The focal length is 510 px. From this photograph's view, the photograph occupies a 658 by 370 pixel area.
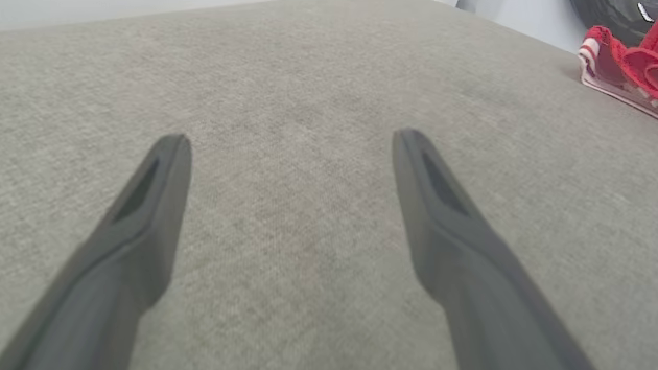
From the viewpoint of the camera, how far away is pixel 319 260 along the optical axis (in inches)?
6.25

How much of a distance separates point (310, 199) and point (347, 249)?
0.025 meters

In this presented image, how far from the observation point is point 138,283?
0.080m

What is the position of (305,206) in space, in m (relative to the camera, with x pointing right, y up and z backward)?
(-0.008, -0.007, -0.177)

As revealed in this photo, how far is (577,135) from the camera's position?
0.292 m

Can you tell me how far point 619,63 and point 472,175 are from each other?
0.726ft

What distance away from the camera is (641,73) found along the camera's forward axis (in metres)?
0.356

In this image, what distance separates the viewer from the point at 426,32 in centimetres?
39.5

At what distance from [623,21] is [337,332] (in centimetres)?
107.9

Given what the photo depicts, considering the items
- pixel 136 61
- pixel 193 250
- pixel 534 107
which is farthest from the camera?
pixel 534 107

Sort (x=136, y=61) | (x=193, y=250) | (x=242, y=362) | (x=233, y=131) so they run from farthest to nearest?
(x=136, y=61) > (x=233, y=131) > (x=193, y=250) > (x=242, y=362)

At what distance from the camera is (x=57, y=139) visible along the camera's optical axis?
17.7 centimetres

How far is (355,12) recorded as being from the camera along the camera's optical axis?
40.4 centimetres

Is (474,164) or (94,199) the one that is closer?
(94,199)

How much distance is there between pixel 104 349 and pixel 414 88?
244 mm

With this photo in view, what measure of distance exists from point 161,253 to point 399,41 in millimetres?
310

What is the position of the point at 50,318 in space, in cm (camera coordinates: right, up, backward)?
(-3.5, -1.7, -6.7)

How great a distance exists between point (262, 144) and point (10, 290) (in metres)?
0.101

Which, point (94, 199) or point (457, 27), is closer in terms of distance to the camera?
point (94, 199)

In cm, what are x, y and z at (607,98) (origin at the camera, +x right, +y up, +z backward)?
(20.2, 6.2, -36.7)

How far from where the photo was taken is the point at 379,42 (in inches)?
13.62

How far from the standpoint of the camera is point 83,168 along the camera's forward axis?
16.7 centimetres

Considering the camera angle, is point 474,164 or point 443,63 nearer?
point 474,164
